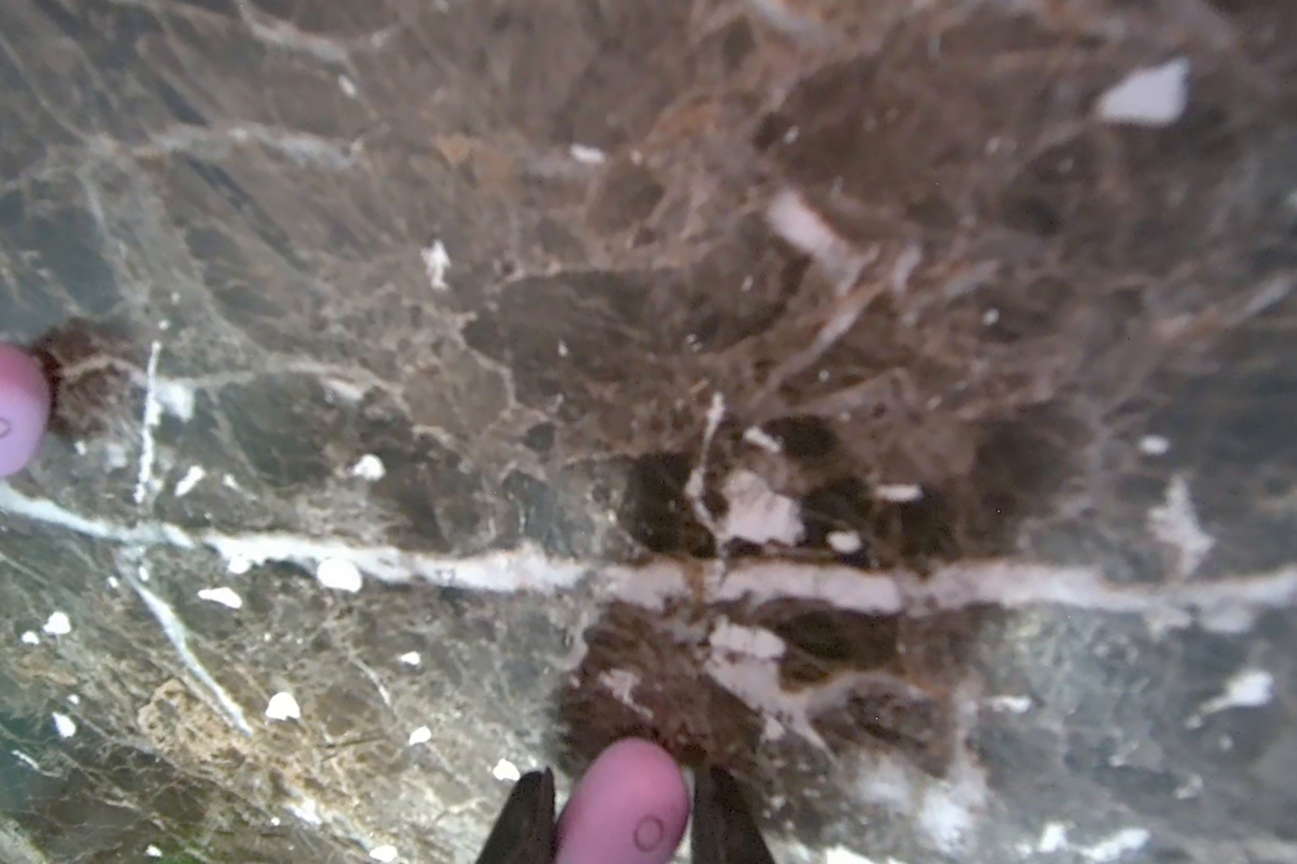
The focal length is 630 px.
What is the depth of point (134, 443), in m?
0.104
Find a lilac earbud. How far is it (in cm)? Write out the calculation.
Pixel: (621, 827)
Edge pixels: (571, 797), (671, 856)
Size in the image = √((671 − 571)² + (856 − 797)²) = 116 px
Physical size ≈ 1.5 cm
Depth = focal length × physical size ÷ size in the image = 630 × 1.5 ÷ 116 = 8.1 cm
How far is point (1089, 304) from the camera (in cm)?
6.0
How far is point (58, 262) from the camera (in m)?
0.094
